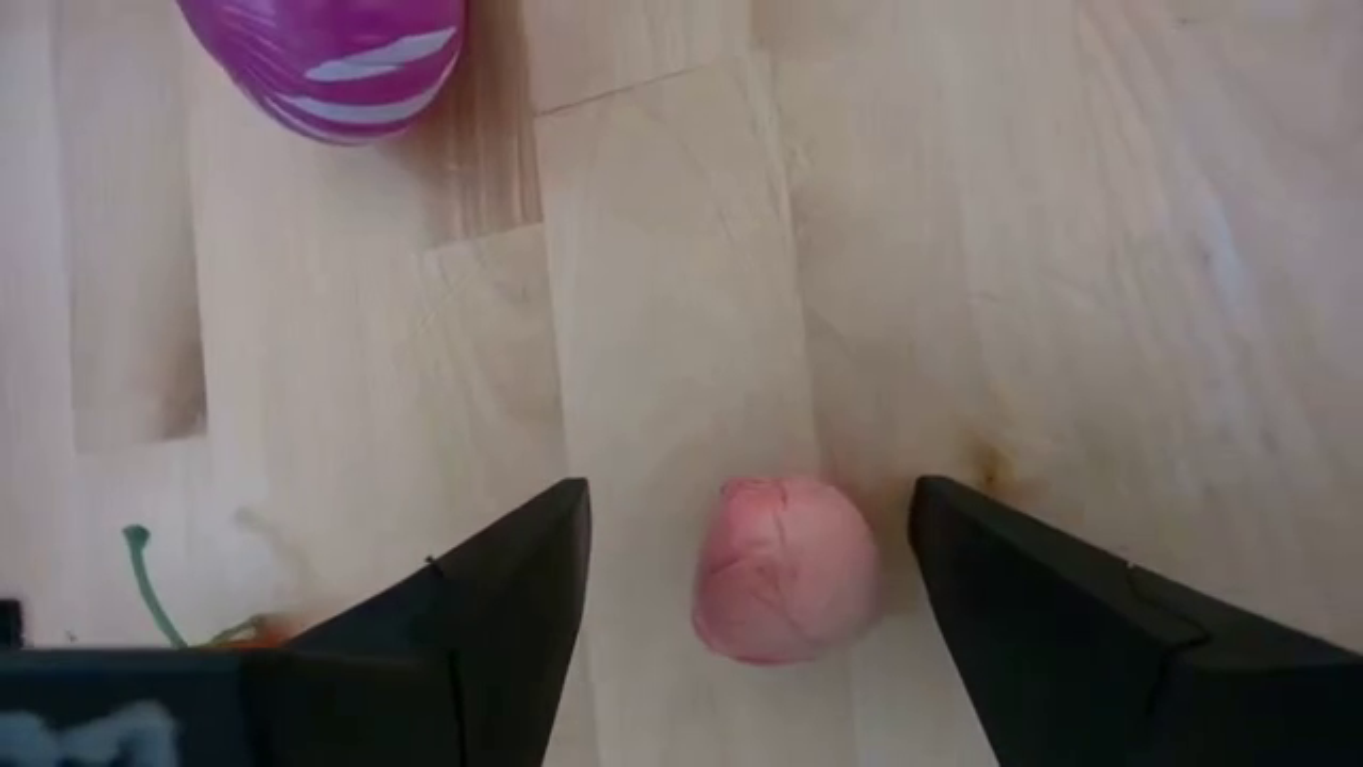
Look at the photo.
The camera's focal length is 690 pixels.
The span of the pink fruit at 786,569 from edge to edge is 2.6 centimeters.
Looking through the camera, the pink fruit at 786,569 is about 9.3 centimeters away.
